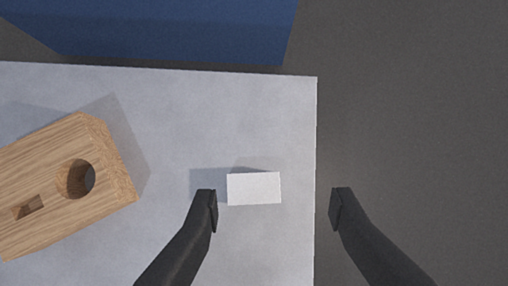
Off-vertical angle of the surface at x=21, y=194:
90 degrees
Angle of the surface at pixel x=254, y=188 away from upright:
90 degrees
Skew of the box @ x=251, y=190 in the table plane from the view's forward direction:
86 degrees
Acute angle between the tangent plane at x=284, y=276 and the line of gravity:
90 degrees
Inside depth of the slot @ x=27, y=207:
17 millimeters
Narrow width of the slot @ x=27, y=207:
18 millimeters
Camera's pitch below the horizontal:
82 degrees
